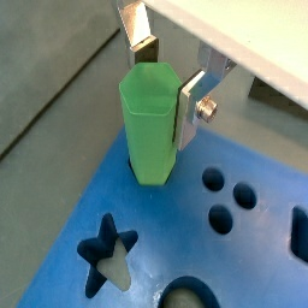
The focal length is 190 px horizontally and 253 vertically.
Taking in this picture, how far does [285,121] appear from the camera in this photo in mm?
243

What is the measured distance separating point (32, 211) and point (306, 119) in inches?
13.71

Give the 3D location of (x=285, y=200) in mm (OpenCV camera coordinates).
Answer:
(107, 27, 147)

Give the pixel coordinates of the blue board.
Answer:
[96,204]

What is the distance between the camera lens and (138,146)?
135 mm

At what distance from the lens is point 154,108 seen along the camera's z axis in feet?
0.384

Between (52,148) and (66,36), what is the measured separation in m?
0.145

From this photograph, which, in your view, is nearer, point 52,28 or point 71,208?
point 71,208

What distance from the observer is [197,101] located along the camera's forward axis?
113 mm

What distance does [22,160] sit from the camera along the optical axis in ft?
0.807

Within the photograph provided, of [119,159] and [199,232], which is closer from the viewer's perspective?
[199,232]

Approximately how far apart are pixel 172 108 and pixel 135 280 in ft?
0.299

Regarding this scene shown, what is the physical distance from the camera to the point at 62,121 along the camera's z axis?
0.890 ft

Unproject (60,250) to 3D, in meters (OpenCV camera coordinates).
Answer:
(-0.068, 0.055, 0.143)

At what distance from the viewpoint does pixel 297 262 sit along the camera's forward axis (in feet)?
0.419

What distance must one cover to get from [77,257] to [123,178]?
0.190 feet

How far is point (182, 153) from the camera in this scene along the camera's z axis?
0.173 metres

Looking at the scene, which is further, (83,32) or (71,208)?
(83,32)
